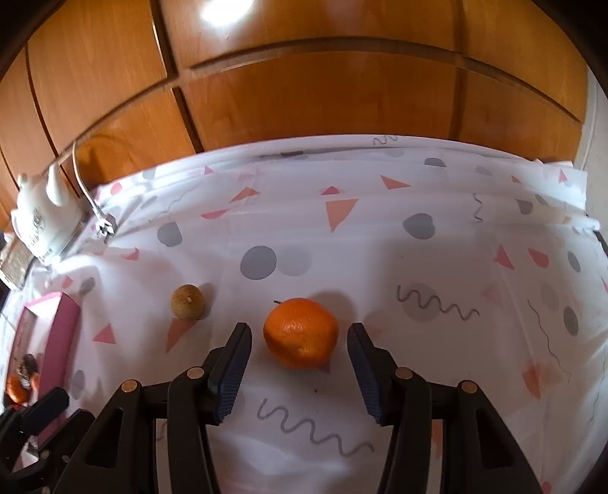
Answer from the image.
which nearer the surface at x=186, y=299 or the surface at x=287, y=376 = The surface at x=287, y=376
sensor-to-surface at x=314, y=404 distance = 11.6 cm
camera distance difference the surface at x=371, y=332 vs the surface at x=236, y=456 = 4.3 cm
